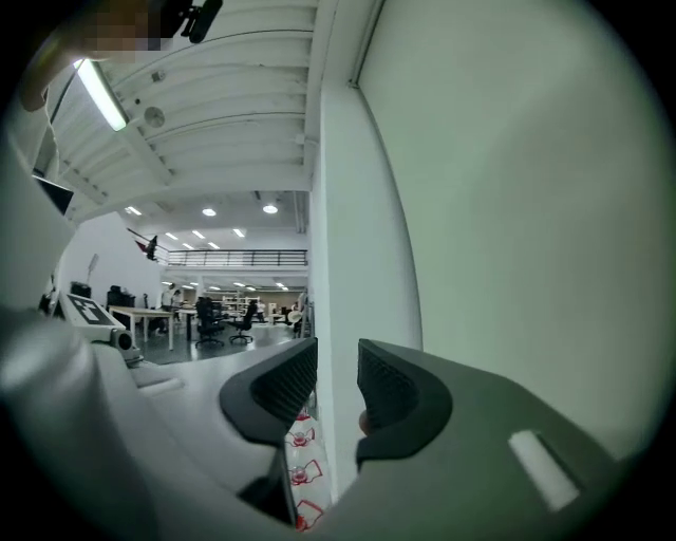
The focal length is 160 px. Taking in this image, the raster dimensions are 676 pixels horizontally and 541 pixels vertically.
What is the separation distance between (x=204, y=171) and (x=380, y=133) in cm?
208.7

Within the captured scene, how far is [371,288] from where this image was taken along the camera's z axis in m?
0.323

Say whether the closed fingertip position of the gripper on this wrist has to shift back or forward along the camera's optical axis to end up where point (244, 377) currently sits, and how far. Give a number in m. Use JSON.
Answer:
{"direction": "back", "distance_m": 0.055}

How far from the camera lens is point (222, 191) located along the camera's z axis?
1.600 m

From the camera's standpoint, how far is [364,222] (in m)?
0.367

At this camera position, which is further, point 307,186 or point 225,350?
point 225,350

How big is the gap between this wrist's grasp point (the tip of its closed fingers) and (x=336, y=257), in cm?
23.4

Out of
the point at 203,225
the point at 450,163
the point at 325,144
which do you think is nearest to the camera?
the point at 450,163

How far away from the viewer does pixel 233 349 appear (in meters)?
2.800

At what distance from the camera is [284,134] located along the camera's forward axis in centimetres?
126.0

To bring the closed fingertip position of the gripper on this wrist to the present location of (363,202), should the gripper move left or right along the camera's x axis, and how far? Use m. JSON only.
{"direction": "right", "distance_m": 0.078}

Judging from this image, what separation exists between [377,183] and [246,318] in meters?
3.906

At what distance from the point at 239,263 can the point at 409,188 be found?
436.9 centimetres

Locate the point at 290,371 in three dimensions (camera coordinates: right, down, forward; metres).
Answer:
(-0.024, 0.057, 0.073)

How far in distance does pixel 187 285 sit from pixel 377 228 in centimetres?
528.7

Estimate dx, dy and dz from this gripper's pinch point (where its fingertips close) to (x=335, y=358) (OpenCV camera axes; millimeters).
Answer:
(6, 124, 166)

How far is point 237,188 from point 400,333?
83.11 inches

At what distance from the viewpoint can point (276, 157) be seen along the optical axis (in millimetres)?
1517

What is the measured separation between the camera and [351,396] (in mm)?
253

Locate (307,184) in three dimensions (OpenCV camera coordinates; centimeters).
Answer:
(-32.0, -91.4, 170.1)

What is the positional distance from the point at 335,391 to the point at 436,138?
0.557 metres

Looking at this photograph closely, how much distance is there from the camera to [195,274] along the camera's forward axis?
3560mm

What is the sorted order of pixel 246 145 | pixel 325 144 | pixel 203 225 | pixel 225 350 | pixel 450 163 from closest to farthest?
pixel 450 163 < pixel 325 144 < pixel 246 145 < pixel 225 350 < pixel 203 225

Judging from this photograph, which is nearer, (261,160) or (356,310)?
(356,310)

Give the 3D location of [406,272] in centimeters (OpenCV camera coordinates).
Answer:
(16.1, 1.8, 34.7)

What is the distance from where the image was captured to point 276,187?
5.489 ft

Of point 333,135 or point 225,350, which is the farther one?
point 225,350
